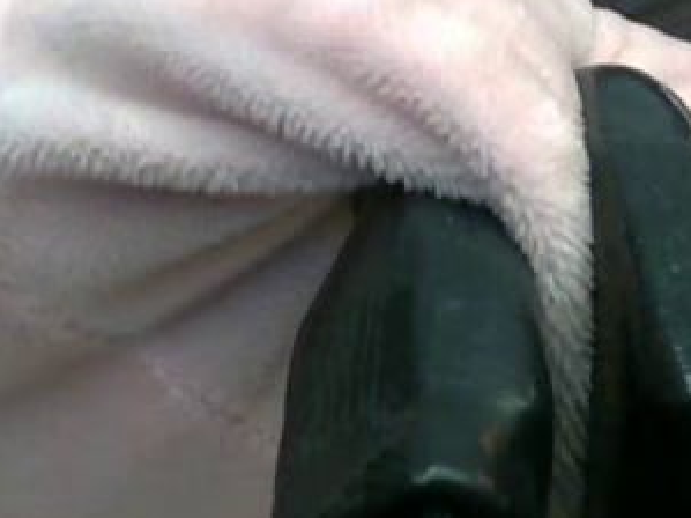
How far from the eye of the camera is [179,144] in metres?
0.073

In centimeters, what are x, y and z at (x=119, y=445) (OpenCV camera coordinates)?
(-2.3, 1.8, 9.7)

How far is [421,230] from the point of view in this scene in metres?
0.064

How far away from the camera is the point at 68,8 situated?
8.2 centimetres

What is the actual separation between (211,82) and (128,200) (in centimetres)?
1.4

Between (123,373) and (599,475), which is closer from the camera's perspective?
(599,475)

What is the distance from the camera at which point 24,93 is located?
81 millimetres

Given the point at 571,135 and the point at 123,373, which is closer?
the point at 571,135

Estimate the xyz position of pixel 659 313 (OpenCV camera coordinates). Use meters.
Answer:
(0.019, 0.003, 0.057)

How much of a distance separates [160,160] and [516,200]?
1.11 inches

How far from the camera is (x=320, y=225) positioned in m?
0.076

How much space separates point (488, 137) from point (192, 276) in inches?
1.23

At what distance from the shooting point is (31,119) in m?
0.078

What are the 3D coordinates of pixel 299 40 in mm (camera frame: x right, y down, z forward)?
(-4, -17, 69)

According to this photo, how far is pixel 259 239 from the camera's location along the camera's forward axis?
7.8cm

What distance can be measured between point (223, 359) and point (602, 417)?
0.126 feet

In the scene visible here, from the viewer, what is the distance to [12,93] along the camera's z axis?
8.2cm

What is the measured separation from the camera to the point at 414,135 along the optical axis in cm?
6.6

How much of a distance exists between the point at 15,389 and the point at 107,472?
0.013 m

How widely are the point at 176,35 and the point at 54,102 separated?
0.013 meters
